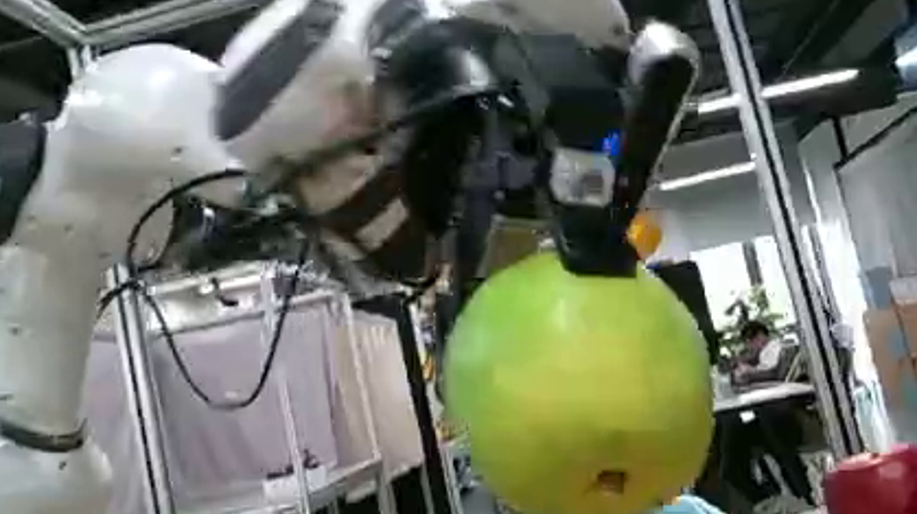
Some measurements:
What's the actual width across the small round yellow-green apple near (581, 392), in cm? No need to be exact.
9 cm
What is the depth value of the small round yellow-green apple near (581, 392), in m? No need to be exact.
0.27 m
